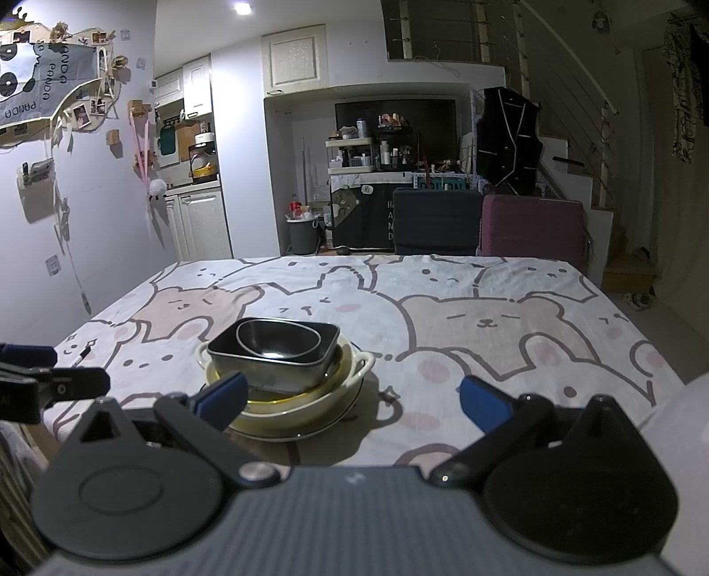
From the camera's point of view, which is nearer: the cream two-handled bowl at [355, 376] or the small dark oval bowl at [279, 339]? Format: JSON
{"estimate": "cream two-handled bowl"}
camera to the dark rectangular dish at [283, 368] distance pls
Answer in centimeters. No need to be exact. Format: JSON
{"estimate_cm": 31}
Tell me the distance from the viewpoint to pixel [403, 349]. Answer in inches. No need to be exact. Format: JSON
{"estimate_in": 19}
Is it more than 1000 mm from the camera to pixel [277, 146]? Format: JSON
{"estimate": true}
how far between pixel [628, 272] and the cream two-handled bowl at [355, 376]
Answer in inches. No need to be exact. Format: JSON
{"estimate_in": 114}
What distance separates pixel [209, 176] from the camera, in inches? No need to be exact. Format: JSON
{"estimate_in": 93}
